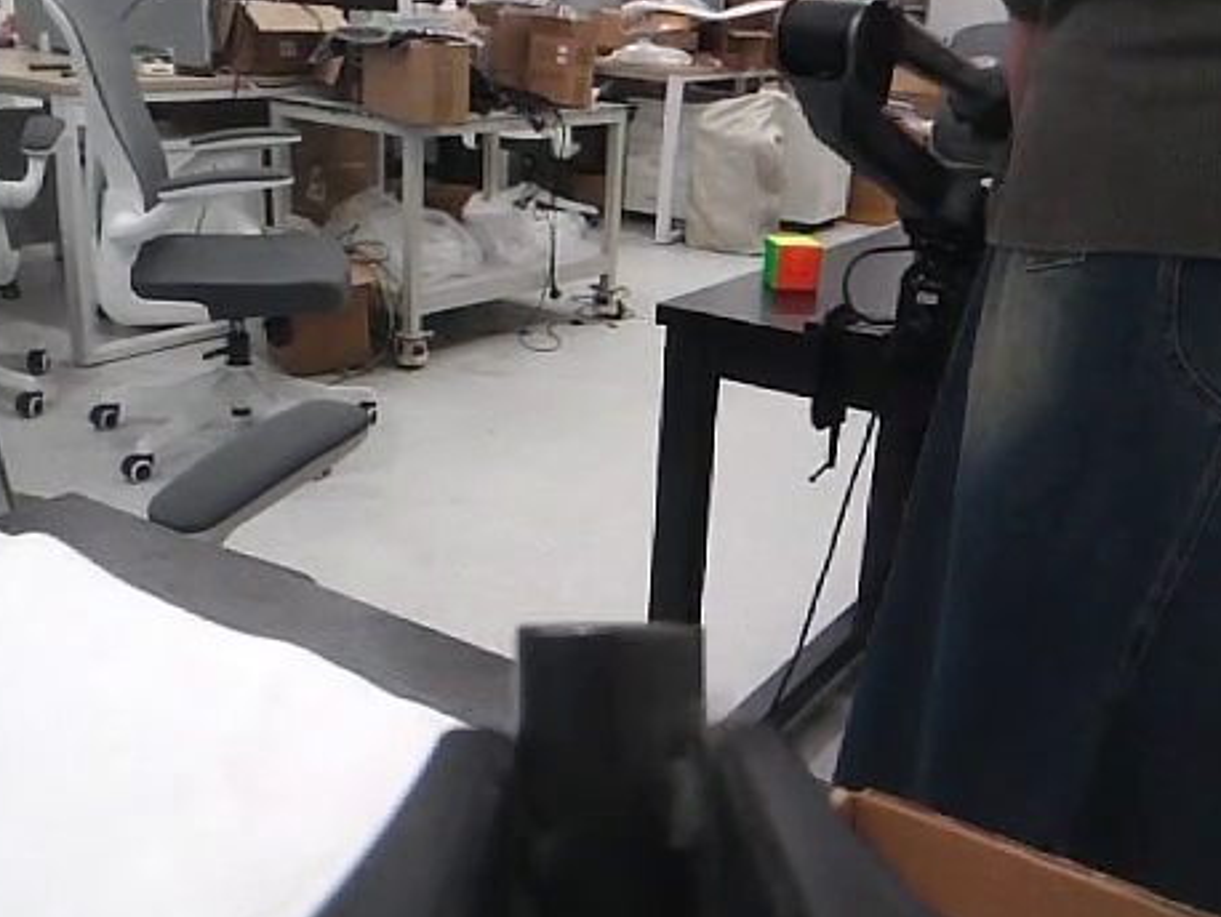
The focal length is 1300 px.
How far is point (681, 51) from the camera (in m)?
5.292
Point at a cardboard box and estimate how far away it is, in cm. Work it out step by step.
Pixel: (419, 78)
Edge pixels: (363, 82), (467, 82)
Apparent size = 467 − 363 = 104 px
Actual size ≈ 27.4 cm
Distance from the camera = focal length × actual size ÷ apparent size = 1300 × 27.4 ÷ 104 = 342.5 cm
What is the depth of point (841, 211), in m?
5.610
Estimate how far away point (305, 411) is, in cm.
123.5
